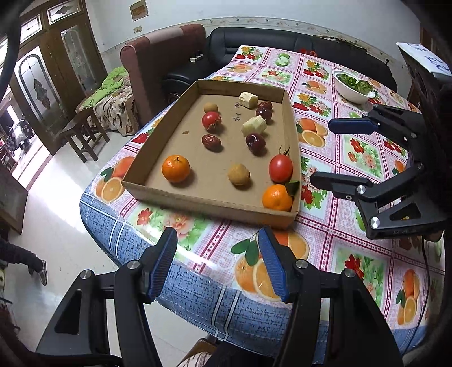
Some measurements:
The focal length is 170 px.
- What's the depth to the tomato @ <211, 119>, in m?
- The depth is 0.264 m.
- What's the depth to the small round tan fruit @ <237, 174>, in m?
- The depth is 0.206 m.
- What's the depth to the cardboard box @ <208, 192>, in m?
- The depth is 0.217 m.
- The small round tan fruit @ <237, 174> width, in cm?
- My estimate is 2.8 cm.
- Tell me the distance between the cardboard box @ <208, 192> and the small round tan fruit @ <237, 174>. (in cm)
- The distance is about 4.4 cm.
